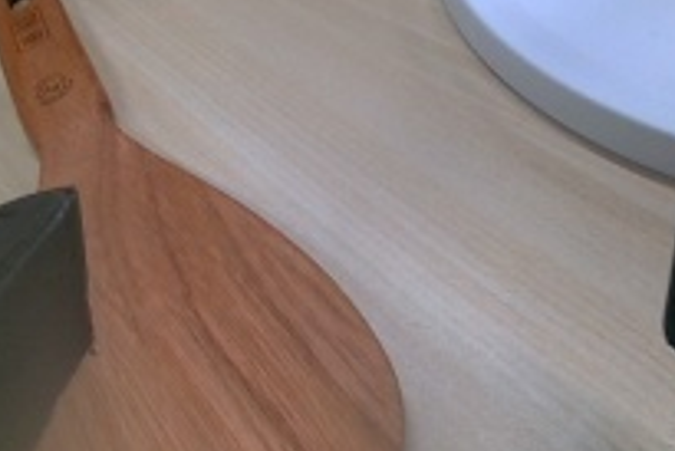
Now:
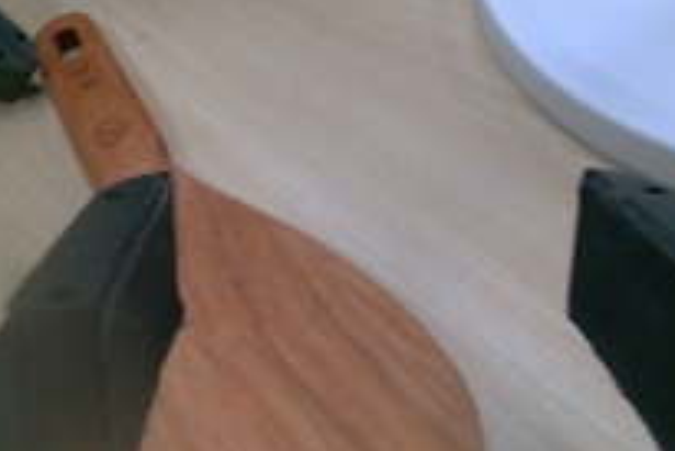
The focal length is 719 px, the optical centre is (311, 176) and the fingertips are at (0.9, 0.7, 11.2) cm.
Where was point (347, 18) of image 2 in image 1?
out of view
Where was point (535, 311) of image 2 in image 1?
[476, 280]
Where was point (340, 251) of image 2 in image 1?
[279, 220]
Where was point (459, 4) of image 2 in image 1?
out of view
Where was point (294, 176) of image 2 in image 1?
[238, 139]
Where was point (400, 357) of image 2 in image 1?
[328, 335]
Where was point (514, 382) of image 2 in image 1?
[451, 353]
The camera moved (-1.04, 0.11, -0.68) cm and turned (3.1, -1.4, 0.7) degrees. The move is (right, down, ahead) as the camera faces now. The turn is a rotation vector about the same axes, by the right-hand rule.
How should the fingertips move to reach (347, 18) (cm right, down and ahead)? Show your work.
Same point in image 1: out of view, so can't triangulate
Estimated depth ≈ 23.4 cm
Right of the camera = (x - centre x) * depth / focal length = (347 - 311) * 23.4 / 719 = 1.2 cm
Down from the camera = (y - centre y) * depth / focal length = (18 - 176) * 23.4 / 719 = -5.1 cm
Offset = (right, down, depth) - fingertips = (1.2, -5.1, 23.4) - (0.9, 0.7, 11.2) = (0.3, -5.8, 12.2) cm
Between the fingers? no
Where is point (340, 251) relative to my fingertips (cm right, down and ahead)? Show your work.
Same point in image 1: (279, 220)
Lens distortion: small
Without the rotation = (279, 220) rotated by (-3.1, 1.4, -0.7) degrees = (297, 259)
Disparity in x = 297 - 340 = -43 px
Pixels from centre = 297 - 311 = -14 px
Depth = (focal length * move right - pixels from centre * move ahead) / disparity = (719 * (-1.04) - (-14) * (-0.68)) / (-43) = (-747.76 - 9.52) / (-43) = -757.28 / (-43) = 17.6 cm
Right of the camera = (x - centre x) * depth / focal length = (340 - 311) * 17.6 / 719 = 0.7 cm
Down from the camera = (y - centre y) * depth / focal length = (251 - 176) * 17.6 / 719 = 1.8 cm
Offset = (right, down, depth) - fingertips = (0.7, 1.8, 17.6) - (0.9, 0.7, 11.2) = (-0.2, 1.1, 6.4) cm
Between the fingers? no
